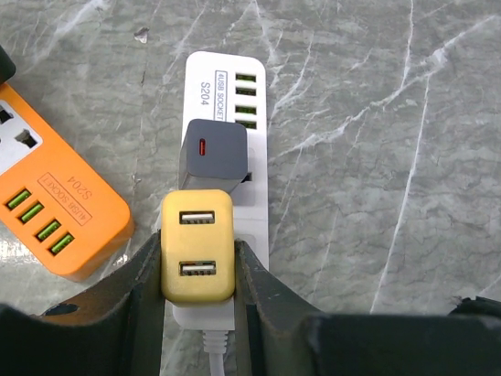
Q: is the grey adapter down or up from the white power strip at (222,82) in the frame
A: Down
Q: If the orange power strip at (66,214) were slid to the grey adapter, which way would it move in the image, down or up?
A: Up
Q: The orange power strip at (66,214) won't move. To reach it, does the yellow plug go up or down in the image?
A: Up
